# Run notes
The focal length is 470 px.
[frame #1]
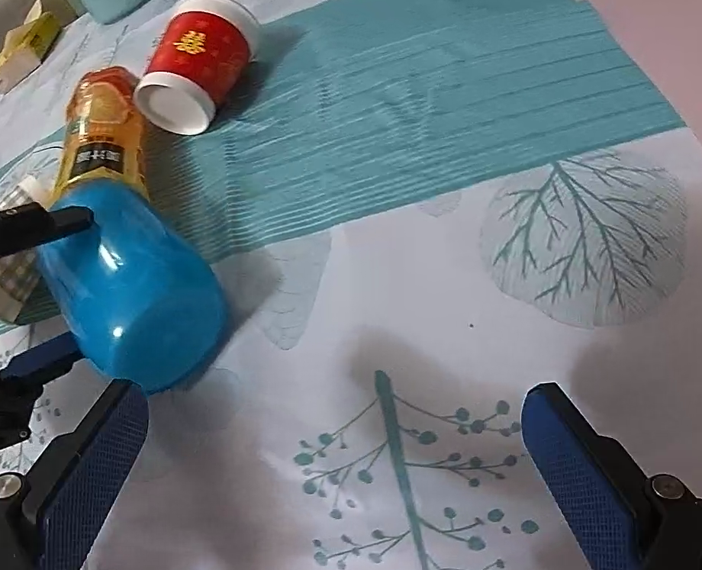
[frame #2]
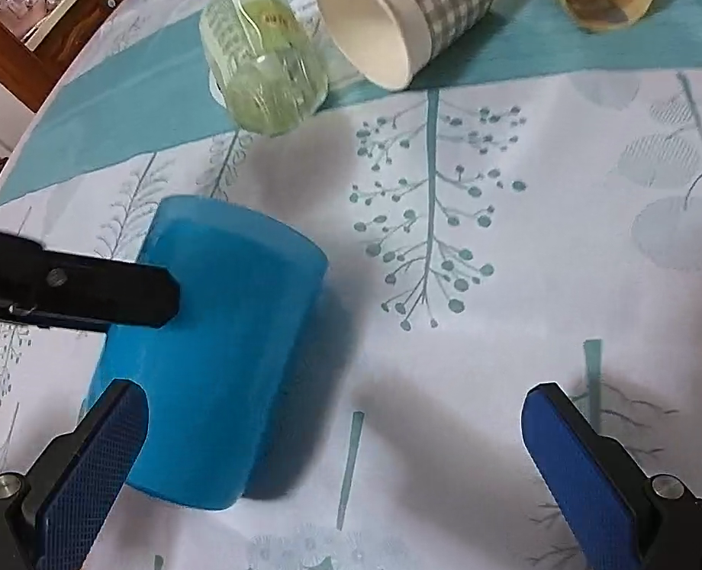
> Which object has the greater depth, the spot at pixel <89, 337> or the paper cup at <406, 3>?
spot at pixel <89, 337>
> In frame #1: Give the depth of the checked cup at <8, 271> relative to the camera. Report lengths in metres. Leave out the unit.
0.259
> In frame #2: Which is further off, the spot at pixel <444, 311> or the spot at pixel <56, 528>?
spot at pixel <444, 311>
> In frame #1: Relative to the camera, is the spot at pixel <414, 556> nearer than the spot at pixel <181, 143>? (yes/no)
yes
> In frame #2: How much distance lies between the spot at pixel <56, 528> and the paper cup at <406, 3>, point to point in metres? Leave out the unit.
0.245
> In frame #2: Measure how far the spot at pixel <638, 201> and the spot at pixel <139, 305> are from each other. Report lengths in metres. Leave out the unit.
0.194
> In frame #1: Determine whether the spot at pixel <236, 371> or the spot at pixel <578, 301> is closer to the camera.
spot at pixel <578, 301>
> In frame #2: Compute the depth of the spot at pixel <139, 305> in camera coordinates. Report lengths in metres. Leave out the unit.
0.135
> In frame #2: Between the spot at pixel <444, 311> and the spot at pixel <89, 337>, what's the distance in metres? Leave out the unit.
0.233
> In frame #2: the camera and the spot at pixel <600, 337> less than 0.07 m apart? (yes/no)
no
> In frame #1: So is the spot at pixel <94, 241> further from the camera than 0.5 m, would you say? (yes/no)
no
